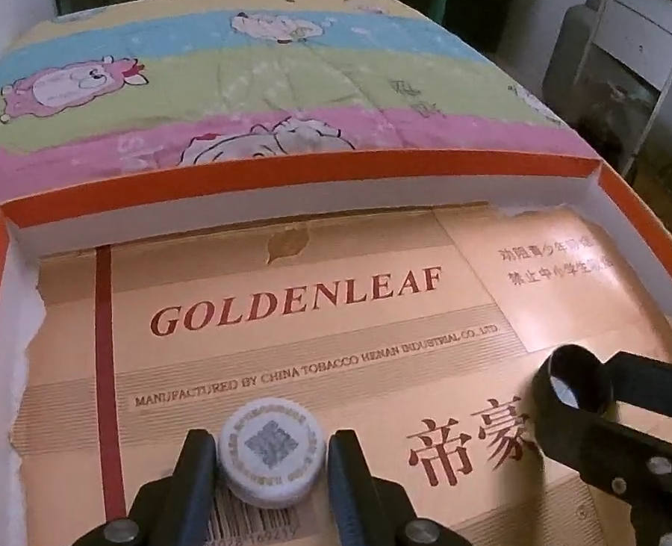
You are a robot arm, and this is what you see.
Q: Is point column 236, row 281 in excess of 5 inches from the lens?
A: Yes
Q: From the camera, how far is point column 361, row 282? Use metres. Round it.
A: About 0.17 metres.
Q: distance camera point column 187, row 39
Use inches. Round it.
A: Its depth is about 14 inches.
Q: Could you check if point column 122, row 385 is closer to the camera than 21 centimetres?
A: Yes
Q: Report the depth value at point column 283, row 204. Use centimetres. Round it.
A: It's roughly 19 centimetres from the lens.
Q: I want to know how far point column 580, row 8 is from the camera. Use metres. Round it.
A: Close to 1.29 metres.
